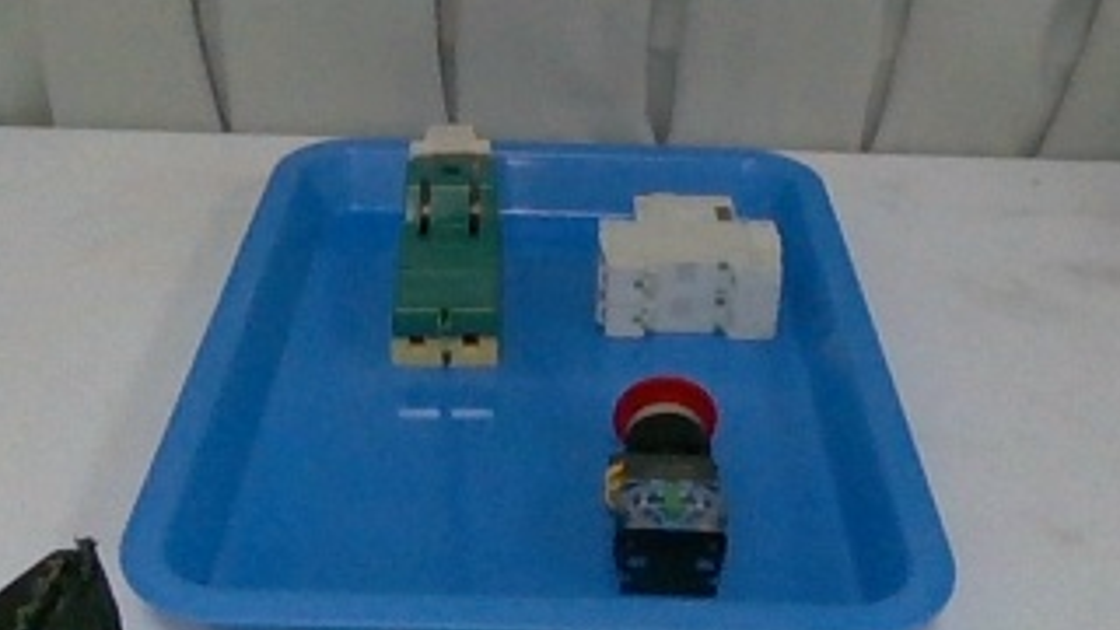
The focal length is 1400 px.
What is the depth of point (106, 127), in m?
0.743
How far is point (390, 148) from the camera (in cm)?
67.8
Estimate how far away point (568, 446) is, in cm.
53.3
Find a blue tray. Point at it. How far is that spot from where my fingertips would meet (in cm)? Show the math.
Where the fingertips would meet: pixel (652, 563), depth ≈ 10.2 cm
Blue tray: pixel (334, 491), depth ≈ 50.9 cm
Ahead = object depth - fingertip depth = 50.9 - 10.2 = 40.7 cm
Right of the fingertips ≈ -8.0 cm
Down from the fingertips ≈ 6.0 cm
Distance = √(ahead² + right² + down²) = √(40.7² + (-8.0)² + 6.0²) = 41.9 cm
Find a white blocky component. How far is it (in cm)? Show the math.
Pixel: (691, 267)
Opposite edges: (603, 266), (778, 266)
Size in pixels = 778 - 603 = 175 px
True size ≈ 7.3 cm
Distance = focal length · true size / size in pixels = 1400 · 7.3 / 175 = 58.4 cm
